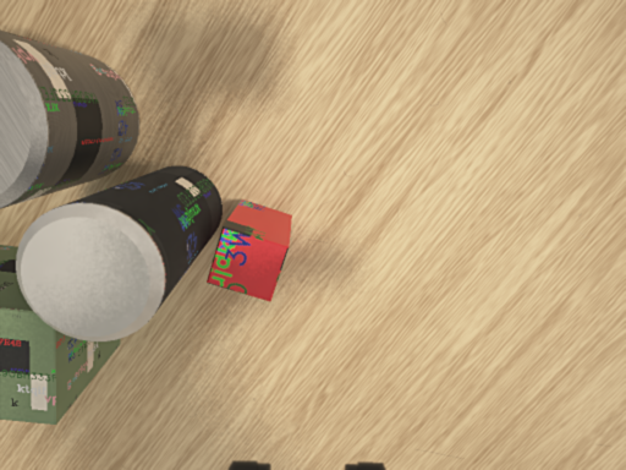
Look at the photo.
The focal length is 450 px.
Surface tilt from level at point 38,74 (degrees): 90°
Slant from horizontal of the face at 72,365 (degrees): 90°
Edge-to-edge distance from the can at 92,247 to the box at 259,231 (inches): 0.3 inches
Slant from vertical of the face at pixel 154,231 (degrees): 1°
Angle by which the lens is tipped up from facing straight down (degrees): 15°
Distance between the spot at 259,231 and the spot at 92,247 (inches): 3.4 inches
